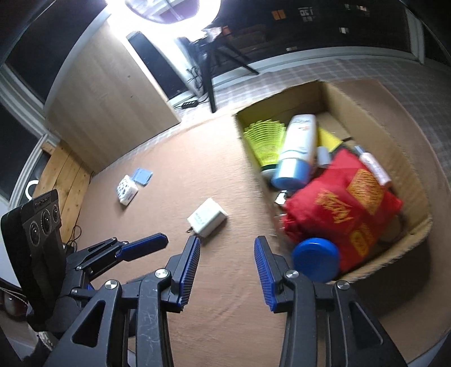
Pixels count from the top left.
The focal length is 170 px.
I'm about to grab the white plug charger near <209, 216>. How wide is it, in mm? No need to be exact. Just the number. 51
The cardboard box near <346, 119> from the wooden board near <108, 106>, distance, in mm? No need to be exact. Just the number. 614
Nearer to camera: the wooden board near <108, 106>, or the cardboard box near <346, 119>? cardboard box
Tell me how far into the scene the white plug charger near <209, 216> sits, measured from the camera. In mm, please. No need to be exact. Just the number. 239
